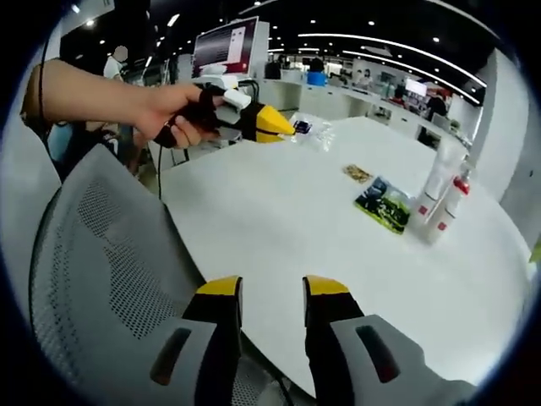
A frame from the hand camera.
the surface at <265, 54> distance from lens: 127.0 in.
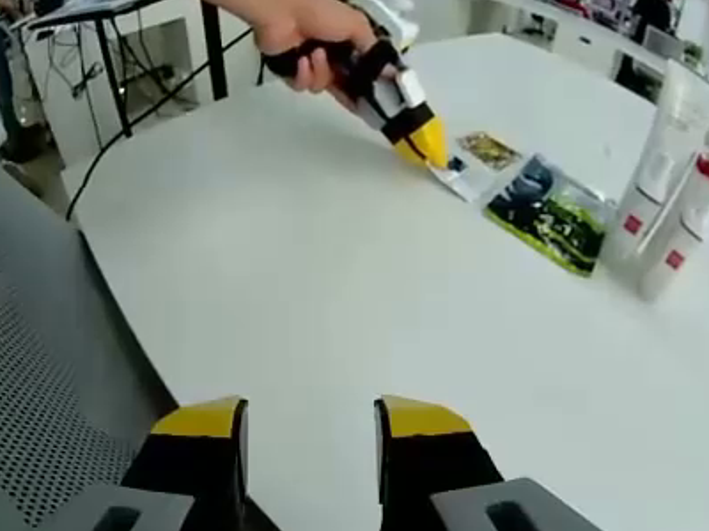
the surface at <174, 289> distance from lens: 9.6 in.
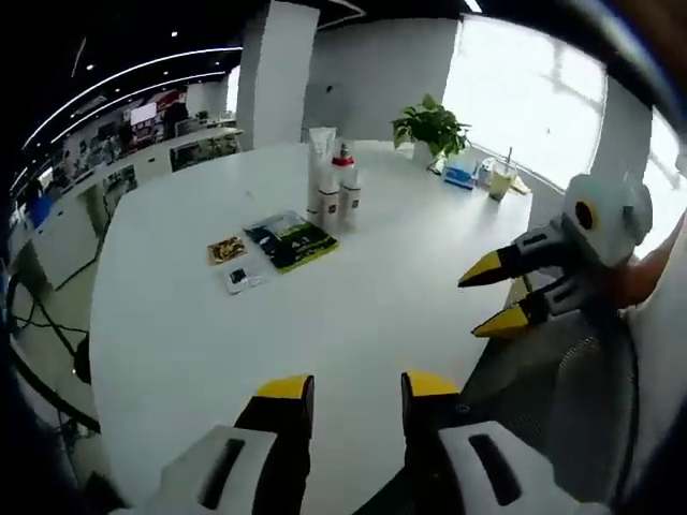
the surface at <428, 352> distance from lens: 9.5 in.
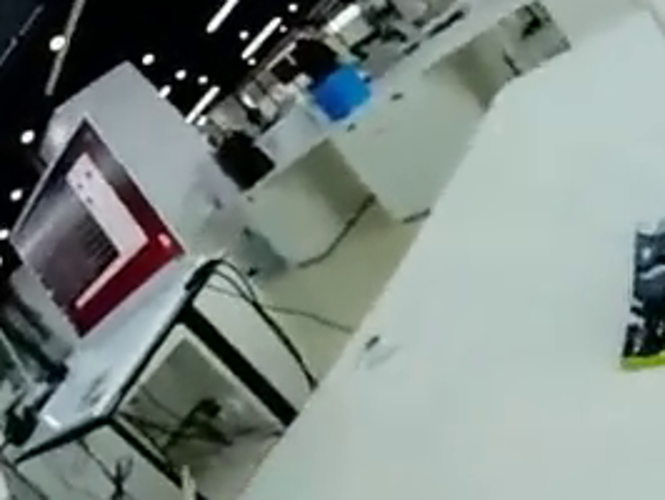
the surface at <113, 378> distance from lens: 19.2 in.
